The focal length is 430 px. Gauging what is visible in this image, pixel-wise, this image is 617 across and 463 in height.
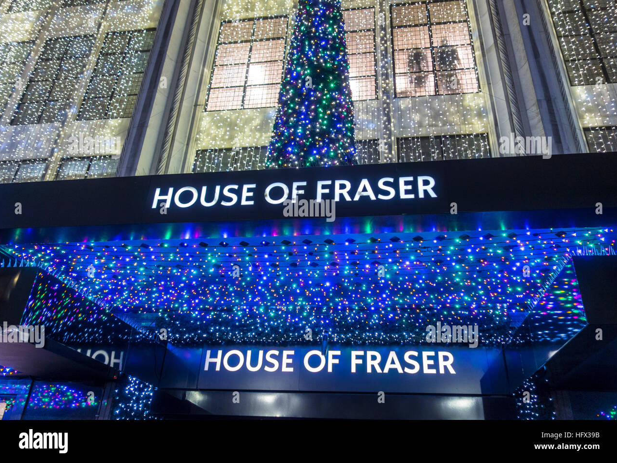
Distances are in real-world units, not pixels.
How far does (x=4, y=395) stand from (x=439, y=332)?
830cm

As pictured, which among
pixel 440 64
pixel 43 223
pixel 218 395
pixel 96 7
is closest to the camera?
pixel 43 223

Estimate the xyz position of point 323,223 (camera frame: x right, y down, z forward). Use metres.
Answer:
(0.15, -0.08, 4.47)

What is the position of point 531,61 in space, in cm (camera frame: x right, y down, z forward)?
(550, -419, 1067)

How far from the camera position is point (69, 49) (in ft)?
46.5

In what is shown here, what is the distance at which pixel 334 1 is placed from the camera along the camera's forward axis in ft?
28.5

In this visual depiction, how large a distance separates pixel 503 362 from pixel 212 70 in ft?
36.7

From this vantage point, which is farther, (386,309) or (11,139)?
(11,139)

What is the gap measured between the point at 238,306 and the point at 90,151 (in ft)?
25.7

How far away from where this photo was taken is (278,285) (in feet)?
20.1

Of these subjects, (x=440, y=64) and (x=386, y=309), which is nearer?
(x=386, y=309)

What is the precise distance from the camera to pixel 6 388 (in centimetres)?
837

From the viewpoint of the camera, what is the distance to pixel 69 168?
11948 millimetres

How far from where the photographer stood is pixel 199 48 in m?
13.3

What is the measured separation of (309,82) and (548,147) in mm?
5683

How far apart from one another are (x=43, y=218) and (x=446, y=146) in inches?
355

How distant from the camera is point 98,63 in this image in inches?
539

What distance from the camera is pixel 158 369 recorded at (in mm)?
8004

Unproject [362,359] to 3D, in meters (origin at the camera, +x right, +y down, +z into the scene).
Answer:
(1.01, 2.39, 8.11)

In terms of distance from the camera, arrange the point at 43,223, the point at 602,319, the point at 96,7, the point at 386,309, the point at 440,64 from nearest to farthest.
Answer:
the point at 602,319 < the point at 43,223 < the point at 386,309 < the point at 440,64 < the point at 96,7

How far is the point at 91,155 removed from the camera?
1198 centimetres

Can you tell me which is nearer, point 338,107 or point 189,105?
point 338,107

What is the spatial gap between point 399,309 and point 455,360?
2.05 m
